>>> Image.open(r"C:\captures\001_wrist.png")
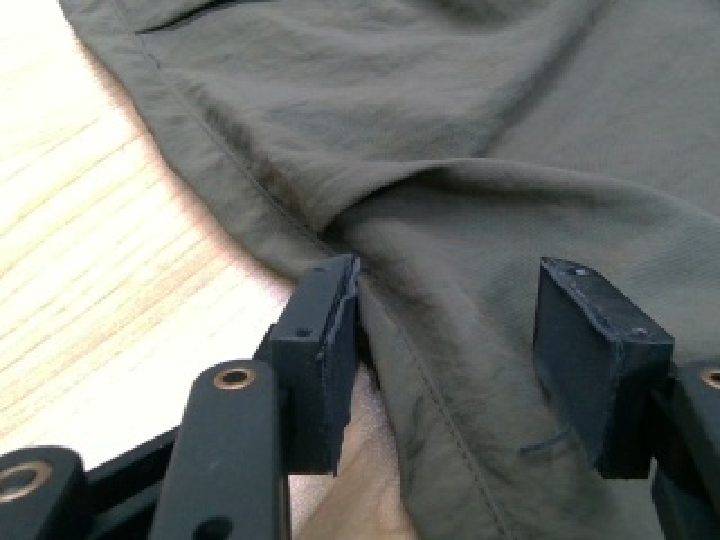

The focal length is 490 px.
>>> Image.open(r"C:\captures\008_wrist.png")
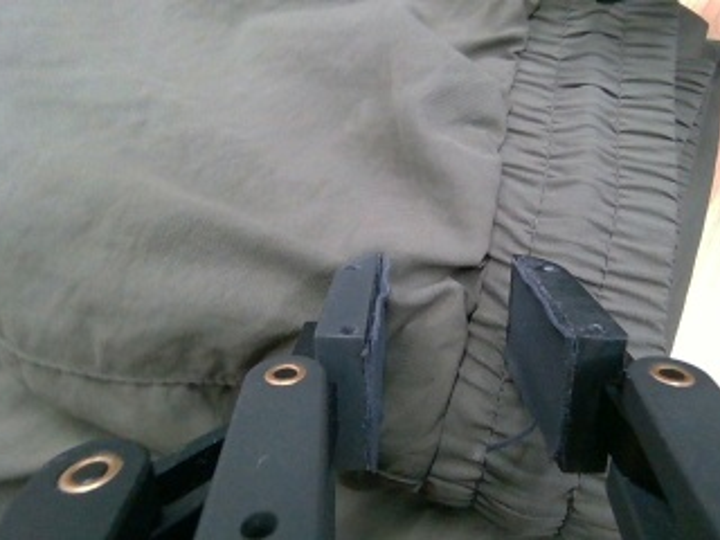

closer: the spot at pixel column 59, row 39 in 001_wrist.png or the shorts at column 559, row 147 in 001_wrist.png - the shorts at column 559, row 147 in 001_wrist.png
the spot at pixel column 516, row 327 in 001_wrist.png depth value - 93 mm
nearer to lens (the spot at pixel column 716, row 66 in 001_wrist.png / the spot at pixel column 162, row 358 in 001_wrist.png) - the spot at pixel column 162, row 358 in 001_wrist.png
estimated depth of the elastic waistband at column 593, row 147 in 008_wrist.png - 149 mm
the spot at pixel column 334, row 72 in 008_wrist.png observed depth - 165 mm
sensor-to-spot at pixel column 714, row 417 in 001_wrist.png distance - 55 mm
